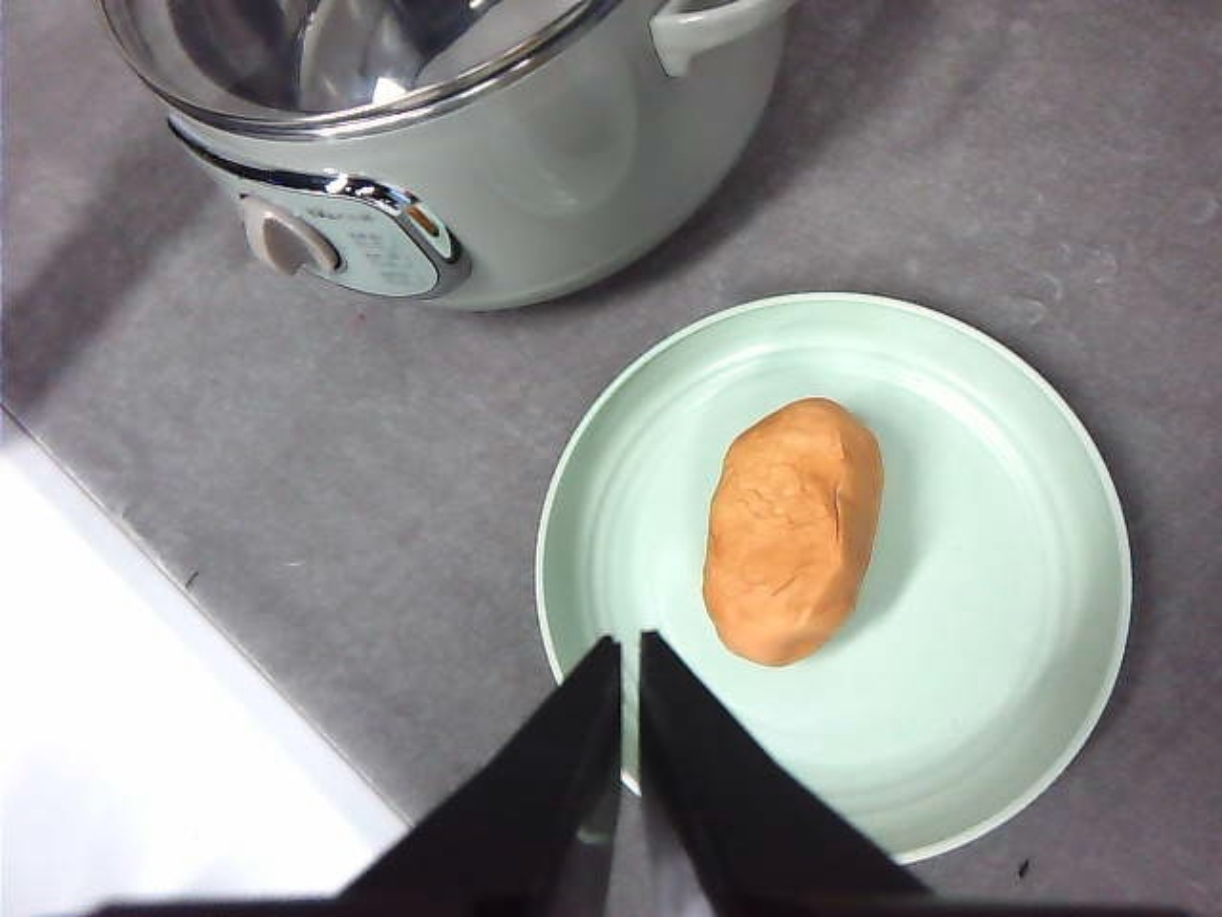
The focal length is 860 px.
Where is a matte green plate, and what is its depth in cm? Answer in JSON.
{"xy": [965, 679], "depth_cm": 29.7}
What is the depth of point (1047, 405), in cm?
29.9
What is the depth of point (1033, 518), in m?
0.30
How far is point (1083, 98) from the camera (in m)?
0.35
